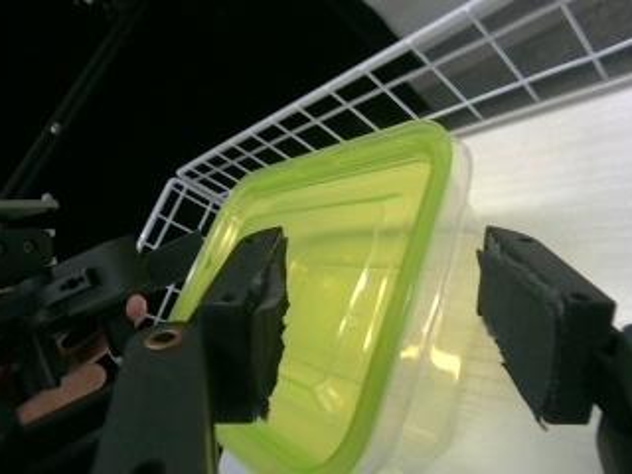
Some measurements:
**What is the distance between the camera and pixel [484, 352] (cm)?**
It's 14cm away.

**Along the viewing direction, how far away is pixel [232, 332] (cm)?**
Approximately 7cm.

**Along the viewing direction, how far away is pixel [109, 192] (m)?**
1.13m, roughly.

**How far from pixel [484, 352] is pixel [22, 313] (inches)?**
Just about 8in.

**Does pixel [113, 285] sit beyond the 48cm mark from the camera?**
No

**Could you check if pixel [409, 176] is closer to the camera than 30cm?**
Yes

